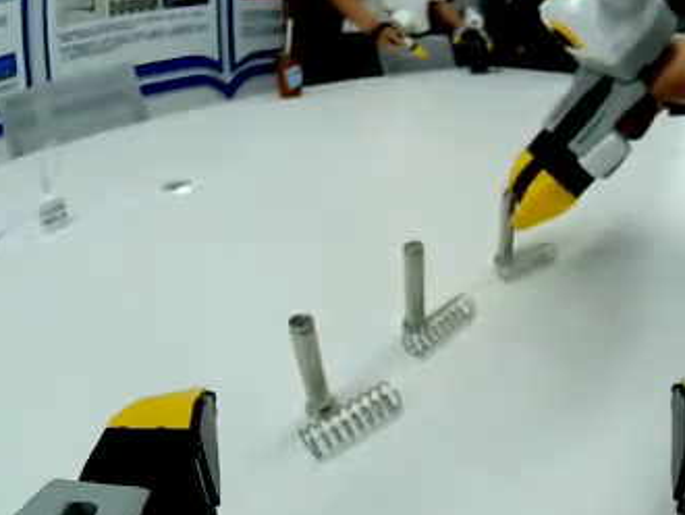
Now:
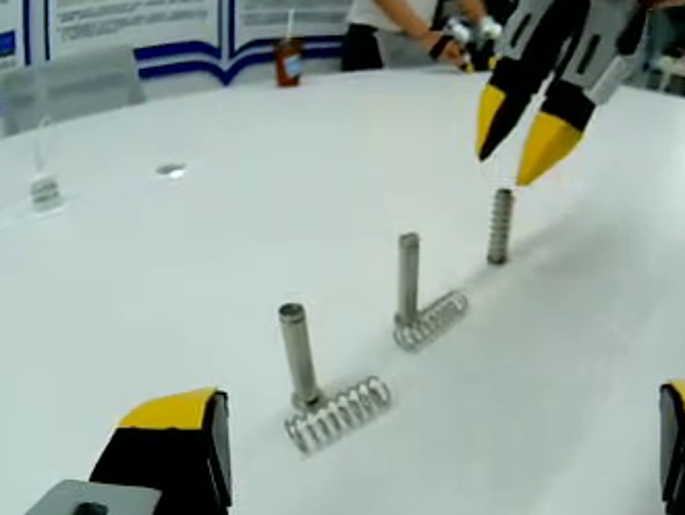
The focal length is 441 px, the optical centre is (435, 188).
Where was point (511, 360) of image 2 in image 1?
[519, 361]
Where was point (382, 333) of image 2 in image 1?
[391, 339]
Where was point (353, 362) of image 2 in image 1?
[364, 369]
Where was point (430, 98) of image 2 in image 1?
[433, 106]
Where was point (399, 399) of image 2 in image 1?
[410, 404]
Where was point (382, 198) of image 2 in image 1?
[387, 206]
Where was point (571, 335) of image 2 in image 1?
[578, 334]
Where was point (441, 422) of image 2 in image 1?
[451, 424]
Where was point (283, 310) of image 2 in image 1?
[292, 321]
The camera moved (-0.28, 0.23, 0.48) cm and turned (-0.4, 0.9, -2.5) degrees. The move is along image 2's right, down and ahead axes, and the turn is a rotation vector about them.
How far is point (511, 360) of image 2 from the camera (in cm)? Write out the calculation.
Same point in image 1: (519, 361)
Lens distortion: too large to triangulate
Depth ≈ 23.1 cm
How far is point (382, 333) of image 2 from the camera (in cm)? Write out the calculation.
Same point in image 1: (391, 339)
Lens distortion: too large to triangulate
Depth ≈ 24.8 cm
